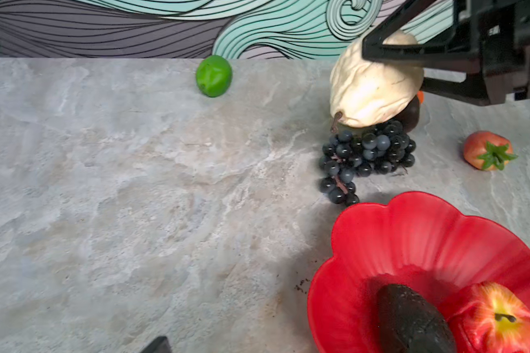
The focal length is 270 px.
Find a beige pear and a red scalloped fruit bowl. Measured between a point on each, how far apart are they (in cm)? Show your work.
Beige pear: pixel (374, 89), depth ~ 20.6 cm
Red scalloped fruit bowl: pixel (411, 241), depth ~ 30.9 cm
Difference across the image ~ 14.7 cm
Depth difference = 30.9 - 20.6 = 10.3 cm
Total distance = sqrt(difference across the image**2 + depth difference**2) = sqrt(14.7**2 + 10.3**2) = 17.9 cm
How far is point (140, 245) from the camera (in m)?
0.285
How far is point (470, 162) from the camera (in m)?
0.422
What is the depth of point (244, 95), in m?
0.455
